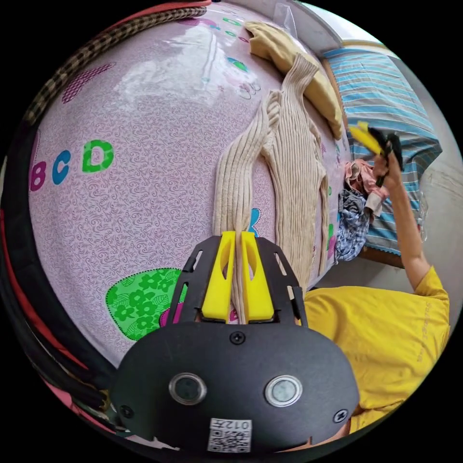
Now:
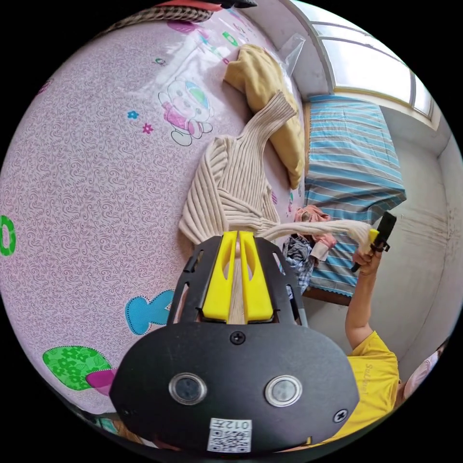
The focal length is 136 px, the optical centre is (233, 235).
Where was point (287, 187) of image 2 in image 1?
[332, 138]
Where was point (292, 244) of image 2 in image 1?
[347, 196]
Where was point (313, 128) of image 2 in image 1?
[339, 82]
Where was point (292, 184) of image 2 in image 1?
[335, 135]
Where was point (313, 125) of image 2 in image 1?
[339, 80]
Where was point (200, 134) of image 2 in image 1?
[254, 91]
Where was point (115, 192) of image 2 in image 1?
[210, 125]
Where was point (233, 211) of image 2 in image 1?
[294, 147]
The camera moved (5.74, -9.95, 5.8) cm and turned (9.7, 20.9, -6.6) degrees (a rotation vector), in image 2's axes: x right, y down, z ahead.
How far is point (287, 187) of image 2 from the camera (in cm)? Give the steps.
Match in image 1: (332, 138)
Lens distortion: too large to triangulate
Depth ≈ 65.8 cm
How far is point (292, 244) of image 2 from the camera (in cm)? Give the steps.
Match in image 1: (347, 196)
Lens distortion: too large to triangulate
Depth ≈ 80.1 cm
